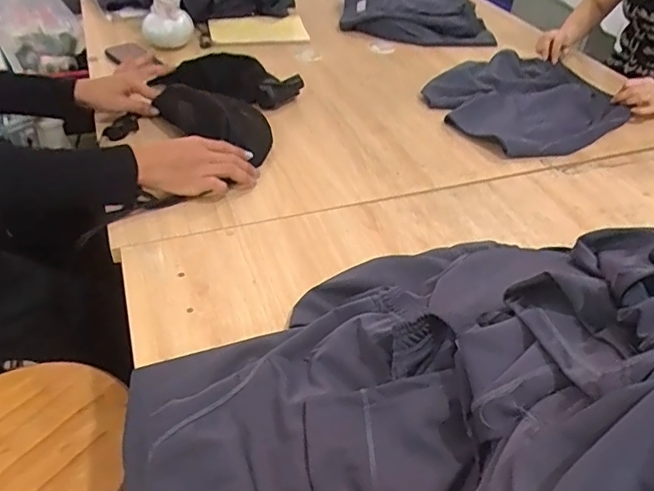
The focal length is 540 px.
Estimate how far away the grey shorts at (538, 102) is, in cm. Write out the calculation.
Opposite edges: (421, 90), (629, 116)
True span ≈ 43.8 cm
Span in pixels = sqrt((629 - 421)^2 + (116 - 90)^2) = 210 px
Depth = focal length * true span / span in pixels = 540 * 43.8 / 210 = 112.6 cm
